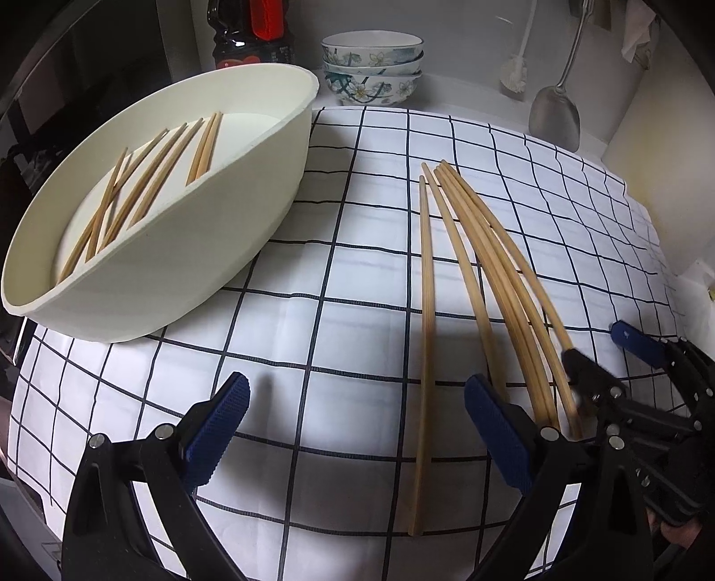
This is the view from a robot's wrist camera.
Q1. How far is point (454,103) from where the picture was taken?
A1. The camera is separated from point (454,103) by 31.4 cm.

Q2. How far is point (254,446) from where the picture was taken?
A2. The camera is separated from point (254,446) by 10.8 cm.

Q3. How far is point (443,383) from where the picture was taken?
A3. The camera is separated from point (443,383) by 12.8 cm.

Q4. How far is point (361,238) from where the picture was taken?
A4. The camera is separated from point (361,238) by 17.0 cm.

Q5. How far is point (393,217) from where the picture was taken?
A5. The camera is separated from point (393,217) by 18.1 cm.

